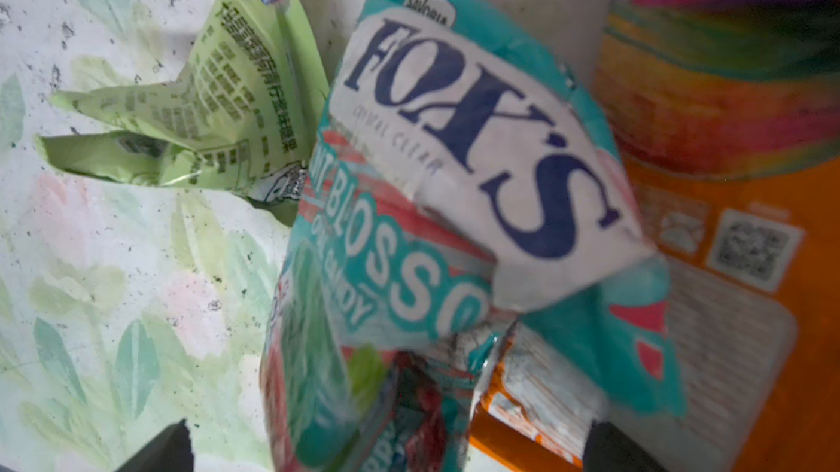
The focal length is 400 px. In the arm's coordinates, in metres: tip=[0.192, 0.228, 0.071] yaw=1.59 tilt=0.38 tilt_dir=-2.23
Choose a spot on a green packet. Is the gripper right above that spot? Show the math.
Green packet: pixel (218, 129)
Going straight down, the gripper lands at: (383, 447)
Offset right in the picture ≈ -0.053 m
Offset up in the picture ≈ 0.068 m
Picture right, in the arm's axes = (cos(yaw), sin(yaw)) = (cos(1.59), sin(1.59)) = (-0.019, 1.000)
Picture up, in the arm's axes = (-sin(yaw), cos(yaw)) = (-1.000, -0.019)
Move = offset right × picture right + offset up × picture up = -0.053 × (-0.019, 1.000) + 0.068 × (-1.000, -0.019) = (-0.067, -0.054) m
Goal = tip + move = (0.192, 0.228) + (-0.067, -0.054) = (0.125, 0.174) m
Length of the move = √((-0.067)² + (-0.054)²) = 0.086 m
Lined up (within 0.02 m)? 0.086 ≥ 0.02, so no
